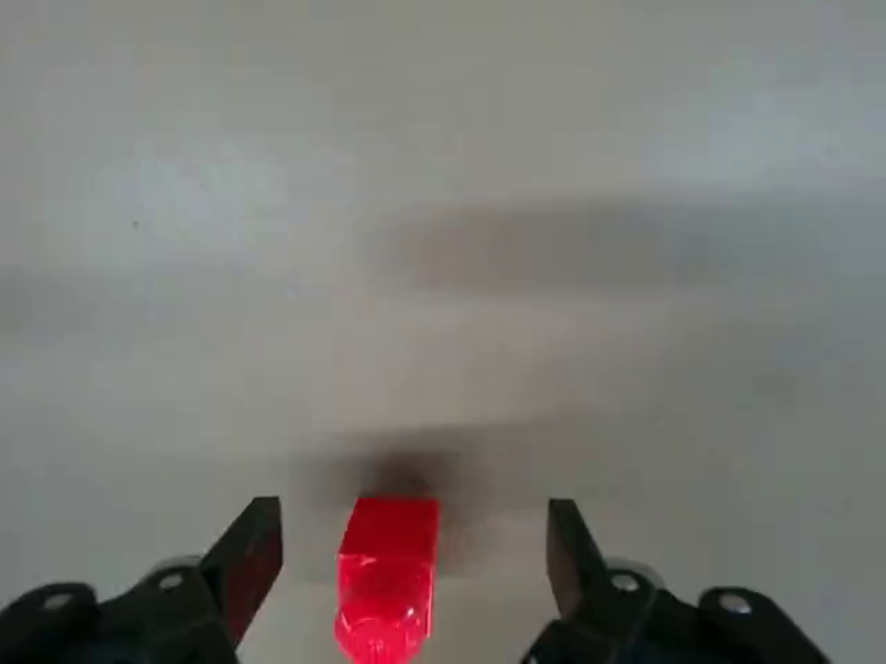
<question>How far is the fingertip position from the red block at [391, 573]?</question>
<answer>About 2.1 cm</answer>
